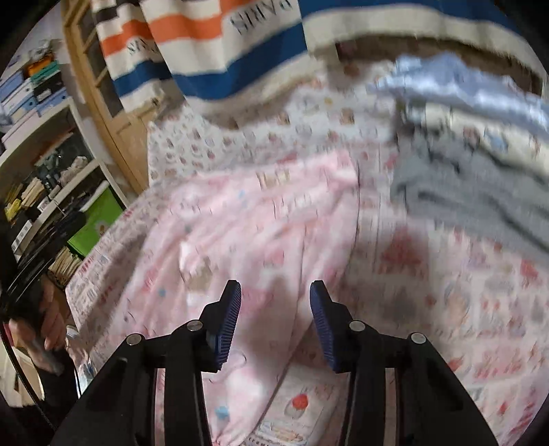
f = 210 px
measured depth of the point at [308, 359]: 131 millimetres
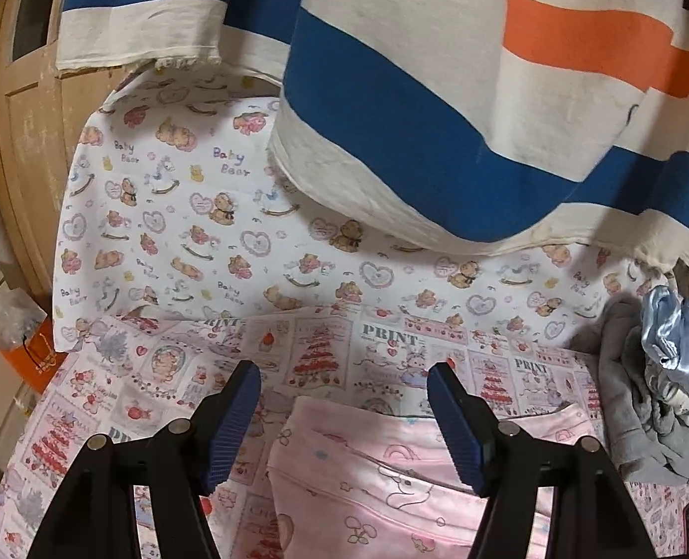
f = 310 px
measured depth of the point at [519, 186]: 162 millimetres
